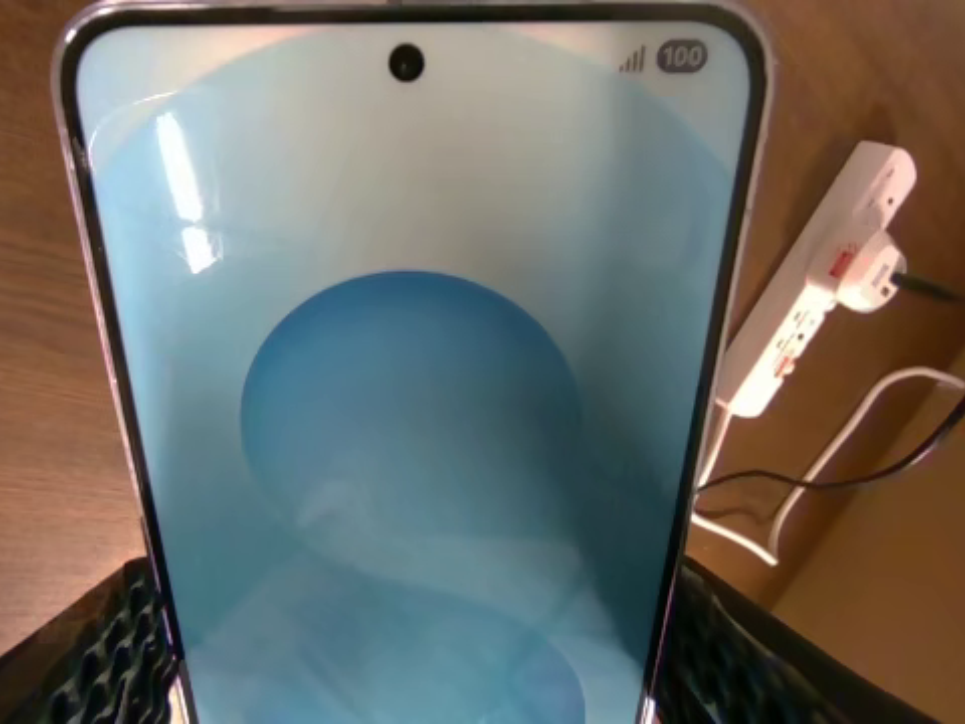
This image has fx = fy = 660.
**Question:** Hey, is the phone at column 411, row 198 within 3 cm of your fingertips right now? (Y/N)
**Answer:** N

